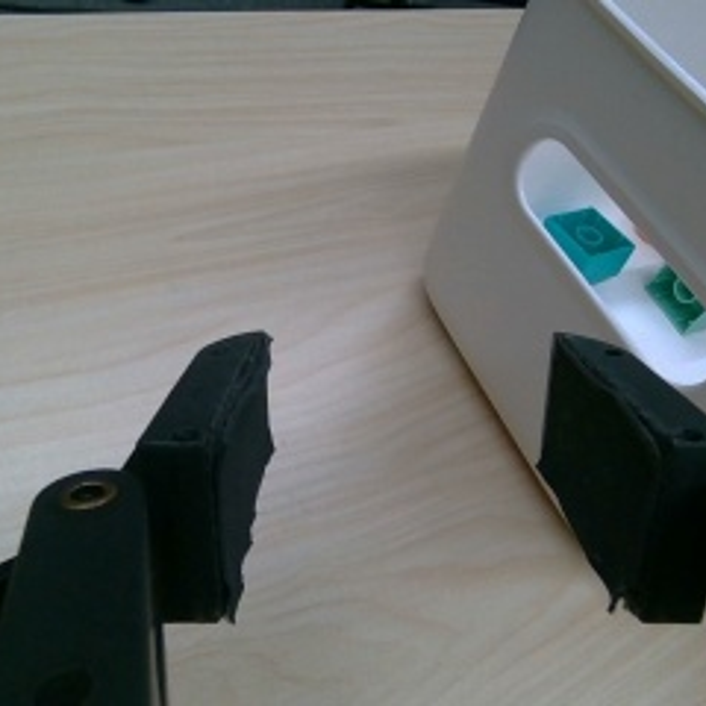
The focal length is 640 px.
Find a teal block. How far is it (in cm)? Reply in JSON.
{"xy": [592, 242], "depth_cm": 30.1}
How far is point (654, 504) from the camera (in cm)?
7.4
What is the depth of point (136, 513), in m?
0.067
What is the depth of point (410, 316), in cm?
28.4
